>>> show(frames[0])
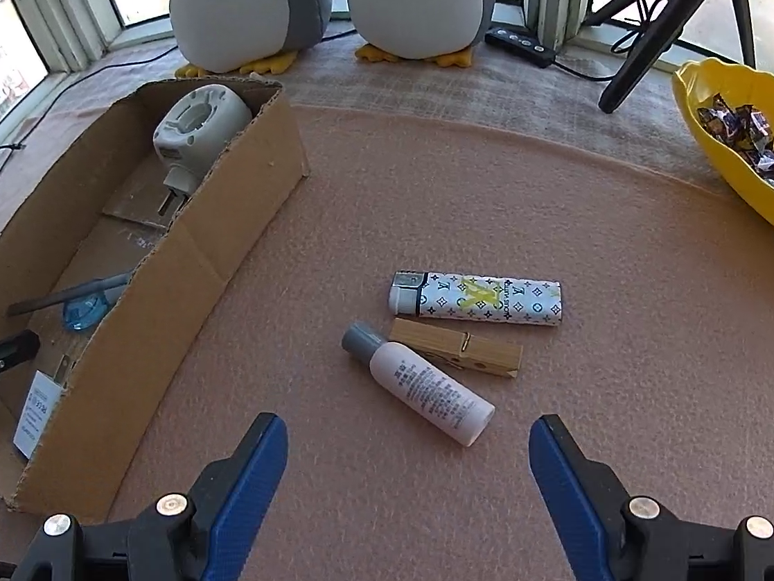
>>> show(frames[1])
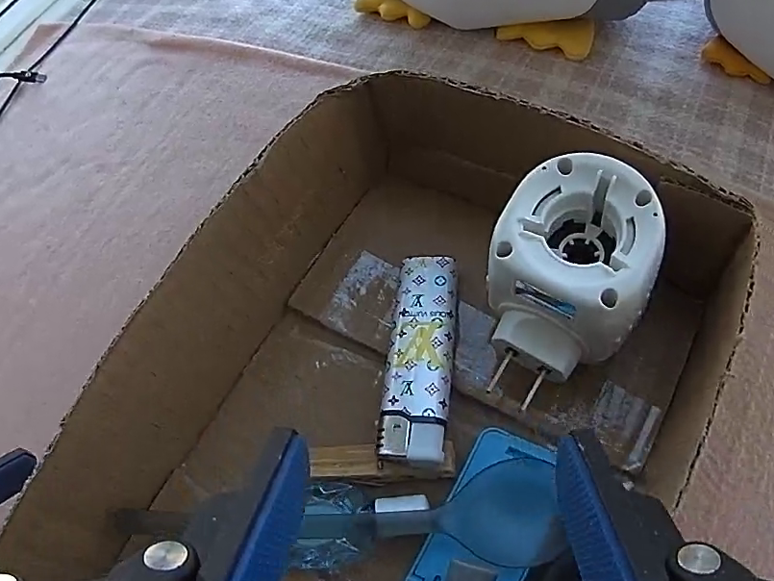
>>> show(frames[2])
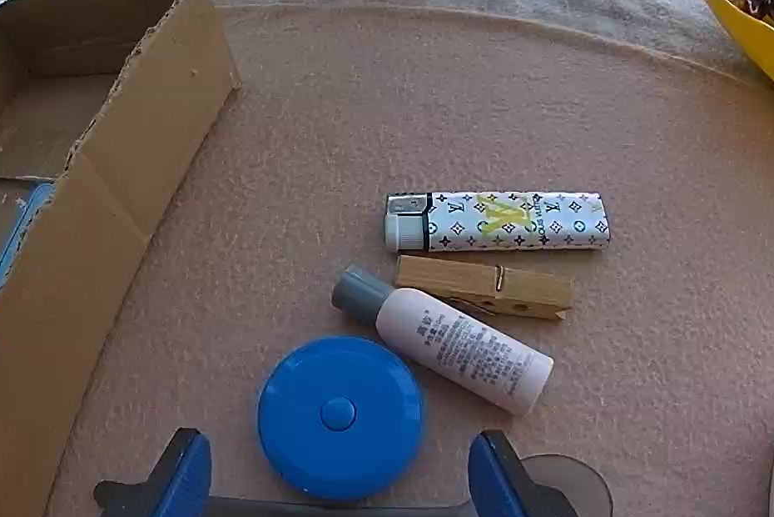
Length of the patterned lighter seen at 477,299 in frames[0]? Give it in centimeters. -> 8.0 cm
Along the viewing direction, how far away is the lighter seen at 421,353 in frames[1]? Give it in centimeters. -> 20.4 cm
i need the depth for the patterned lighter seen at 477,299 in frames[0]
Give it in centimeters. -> 19.3 cm
